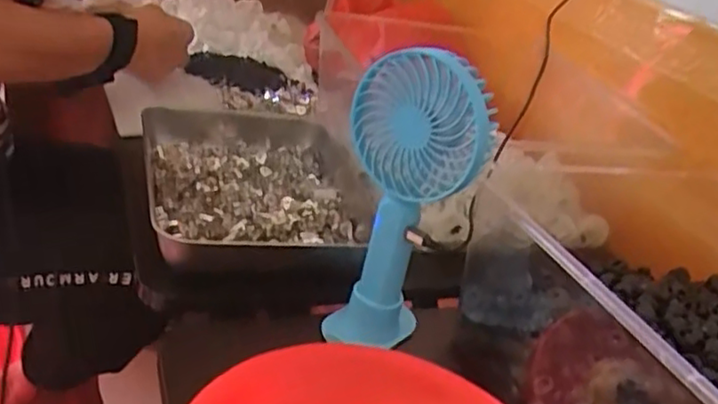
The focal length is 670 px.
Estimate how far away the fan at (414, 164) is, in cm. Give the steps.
Endpoints: (431, 48), (391, 348)
Actual span ≈ 21.3 cm
Span in the image = √((431 − 391)² + (348 − 48)²) = 303 px
Distance from the camera = focal length × actual span / span in the image = 670 × 21.3 / 303 = 47.1 cm
